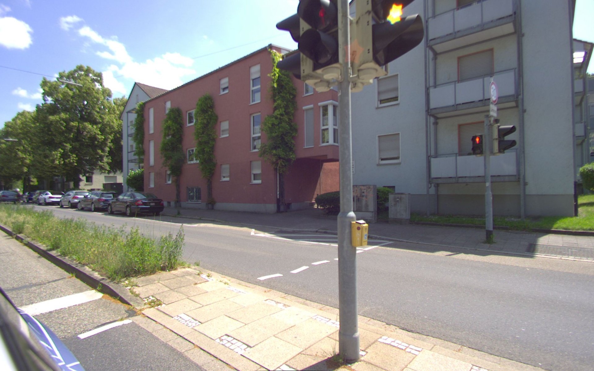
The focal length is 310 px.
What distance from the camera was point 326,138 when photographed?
53.2ft

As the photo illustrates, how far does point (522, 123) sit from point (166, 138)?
72.8 ft

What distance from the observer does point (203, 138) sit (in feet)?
68.3

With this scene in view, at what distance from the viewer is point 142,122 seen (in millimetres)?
27682

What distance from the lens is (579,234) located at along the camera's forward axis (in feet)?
28.9

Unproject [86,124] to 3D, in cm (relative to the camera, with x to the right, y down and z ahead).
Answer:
(-2440, -690, 3661)

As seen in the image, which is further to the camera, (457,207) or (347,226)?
(457,207)

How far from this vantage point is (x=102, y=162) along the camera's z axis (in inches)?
1626

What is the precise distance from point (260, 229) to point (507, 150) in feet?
28.1

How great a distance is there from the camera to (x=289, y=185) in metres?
18.0

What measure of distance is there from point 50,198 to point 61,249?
1178 inches

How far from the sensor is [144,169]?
2776 centimetres

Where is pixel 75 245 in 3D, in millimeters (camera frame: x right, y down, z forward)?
(-4778, 1307, 6790)

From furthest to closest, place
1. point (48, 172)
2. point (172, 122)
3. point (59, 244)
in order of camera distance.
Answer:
point (48, 172) → point (172, 122) → point (59, 244)

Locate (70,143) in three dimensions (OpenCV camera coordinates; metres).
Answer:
(-25.70, -4.57, 35.69)

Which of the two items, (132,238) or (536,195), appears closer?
(132,238)

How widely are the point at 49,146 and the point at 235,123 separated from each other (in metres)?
30.3

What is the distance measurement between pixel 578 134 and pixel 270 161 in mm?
12836

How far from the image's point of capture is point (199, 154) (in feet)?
67.8

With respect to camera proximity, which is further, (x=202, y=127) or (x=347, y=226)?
(x=202, y=127)

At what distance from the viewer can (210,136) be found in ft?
68.9

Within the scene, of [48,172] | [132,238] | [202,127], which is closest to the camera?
[132,238]

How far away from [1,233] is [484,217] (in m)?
17.8
